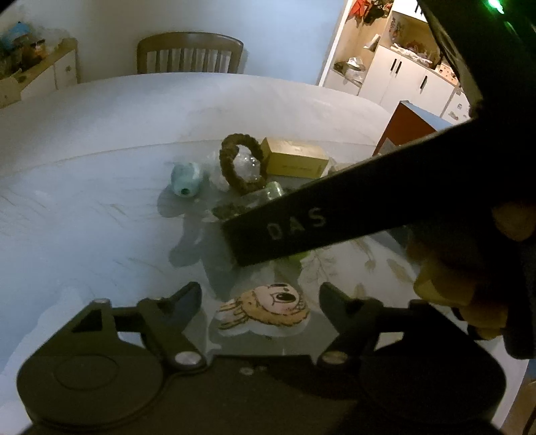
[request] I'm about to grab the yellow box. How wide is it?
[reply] 4.1 centimeters
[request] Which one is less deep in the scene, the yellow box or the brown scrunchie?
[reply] the brown scrunchie
